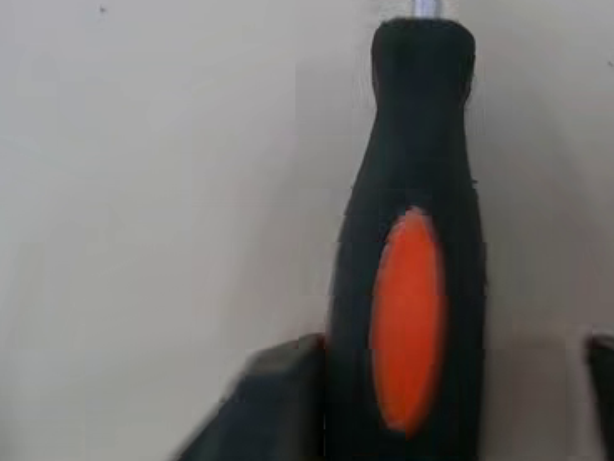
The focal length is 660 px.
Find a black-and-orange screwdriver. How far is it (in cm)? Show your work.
Location: (406, 258)
Endpoints: (340, 234), (480, 238)
Apparent size = √((480 - 340)² + (238 - 234)²) = 140 px
Real size ≈ 2.1 cm
Distance = focal length · real size / apparent size = 660 · 2.1 / 140 = 9.9 cm
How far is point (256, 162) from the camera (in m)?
0.11
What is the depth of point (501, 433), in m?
0.10
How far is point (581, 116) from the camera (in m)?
0.11
